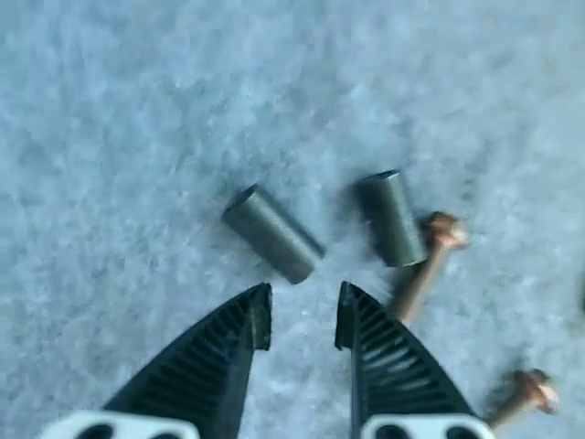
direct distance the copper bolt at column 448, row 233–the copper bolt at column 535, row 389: 3 in
